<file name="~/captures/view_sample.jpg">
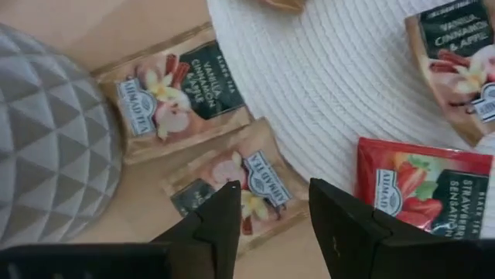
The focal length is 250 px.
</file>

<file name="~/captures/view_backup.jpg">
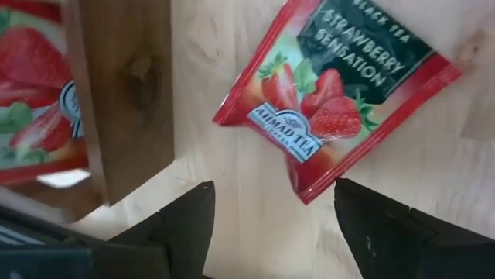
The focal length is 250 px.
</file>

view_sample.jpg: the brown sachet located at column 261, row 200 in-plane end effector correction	3 mm to the left, then 24 mm down
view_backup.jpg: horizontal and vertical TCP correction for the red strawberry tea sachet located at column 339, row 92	27 mm to the right, then 40 mm up
